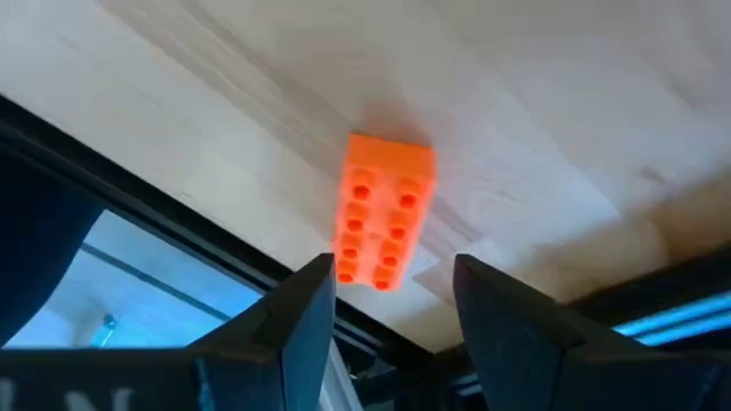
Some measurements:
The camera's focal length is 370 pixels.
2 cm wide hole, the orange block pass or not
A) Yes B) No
B
